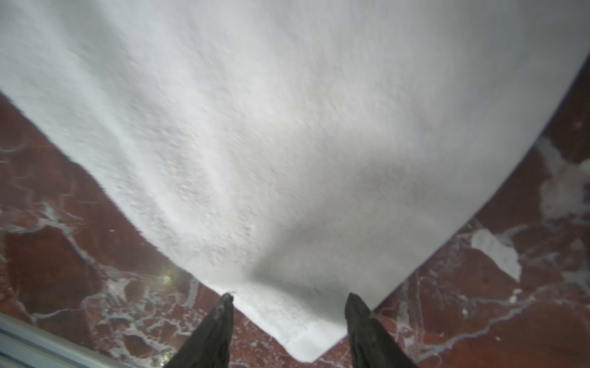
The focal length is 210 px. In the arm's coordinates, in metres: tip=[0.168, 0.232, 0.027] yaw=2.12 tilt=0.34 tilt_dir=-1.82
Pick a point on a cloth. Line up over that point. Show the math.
Cloth: at (298, 138)
Spot straight below the gripper: (294, 273)
Error right in the image: about 0.001 m
Error up in the image: about 0.069 m
Image right, in the arm's axes = (cos(yaw), sin(yaw)) = (cos(2.12), sin(2.12)) = (-0.522, 0.853)
Image up, in the arm's axes = (-sin(yaw), cos(yaw)) = (-0.853, -0.522)
Move = error right * image right + error up * image up = 0.001 * (-0.522, 0.853) + 0.069 * (-0.853, -0.522) = (-0.059, -0.035) m
New position = tip + move = (0.168, 0.232) + (-0.059, -0.035) = (0.109, 0.197) m
Length of the move = sqrt((-0.059)^2 + (-0.035)^2) = 0.069 m
Lined up to begin with (within 0.02 m)? 0.069 >= 0.02, so no
